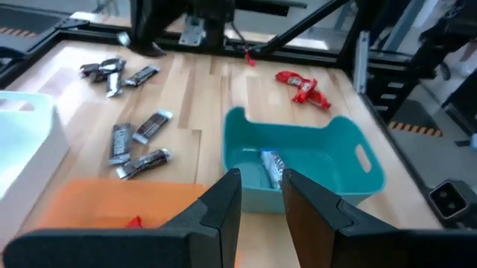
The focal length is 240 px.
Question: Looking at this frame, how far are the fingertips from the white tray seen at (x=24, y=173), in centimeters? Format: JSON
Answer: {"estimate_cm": 29.5}

